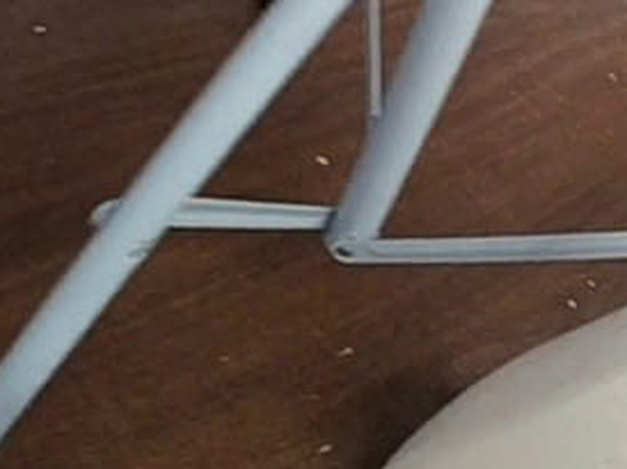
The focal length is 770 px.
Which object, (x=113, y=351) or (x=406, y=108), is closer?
(x=406, y=108)

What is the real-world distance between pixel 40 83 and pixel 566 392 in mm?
308

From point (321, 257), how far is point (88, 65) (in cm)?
16.9

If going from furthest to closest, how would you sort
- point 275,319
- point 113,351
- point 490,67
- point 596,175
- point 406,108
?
1. point 490,67
2. point 596,175
3. point 275,319
4. point 113,351
5. point 406,108

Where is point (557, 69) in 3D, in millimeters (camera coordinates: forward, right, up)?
(522, 175, 114)

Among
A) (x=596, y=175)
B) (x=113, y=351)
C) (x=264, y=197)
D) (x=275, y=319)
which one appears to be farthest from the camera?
(x=596, y=175)

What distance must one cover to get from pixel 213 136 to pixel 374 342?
0.611 ft

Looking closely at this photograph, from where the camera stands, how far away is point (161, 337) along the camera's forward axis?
12.50 inches

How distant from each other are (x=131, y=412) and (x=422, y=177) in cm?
20.7

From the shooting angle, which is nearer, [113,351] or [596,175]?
[113,351]

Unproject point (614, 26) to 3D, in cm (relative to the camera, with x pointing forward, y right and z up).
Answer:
(58.9, 25.1, 16.7)

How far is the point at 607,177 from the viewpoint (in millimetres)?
461

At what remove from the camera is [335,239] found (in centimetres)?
31.7

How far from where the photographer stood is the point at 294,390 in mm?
319

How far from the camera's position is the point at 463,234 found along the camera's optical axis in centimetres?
39.9

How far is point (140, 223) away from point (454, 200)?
0.848 ft

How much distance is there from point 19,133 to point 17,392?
198 millimetres

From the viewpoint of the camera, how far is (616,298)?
39.9 cm

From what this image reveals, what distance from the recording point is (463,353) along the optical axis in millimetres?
351

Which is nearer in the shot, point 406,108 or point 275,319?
point 406,108

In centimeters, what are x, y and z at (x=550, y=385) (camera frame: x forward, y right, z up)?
(22.0, 7.0, -4.6)

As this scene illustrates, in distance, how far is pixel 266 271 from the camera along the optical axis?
1.156ft

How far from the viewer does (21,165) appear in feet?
1.15
